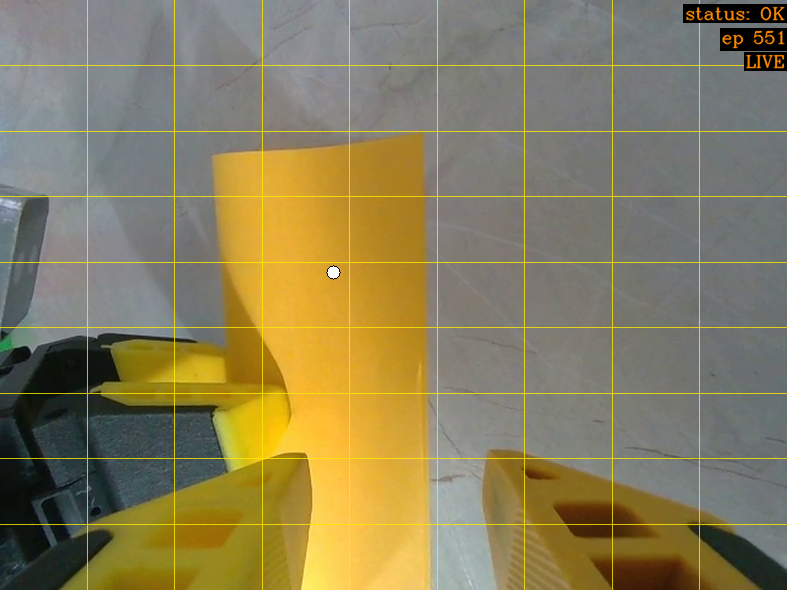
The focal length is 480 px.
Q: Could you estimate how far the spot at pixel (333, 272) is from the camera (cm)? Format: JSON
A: {"value_cm": 17.1}
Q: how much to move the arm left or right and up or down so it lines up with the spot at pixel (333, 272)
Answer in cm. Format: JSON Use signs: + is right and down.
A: {"right_cm": -2.1, "down_cm": -0.5}
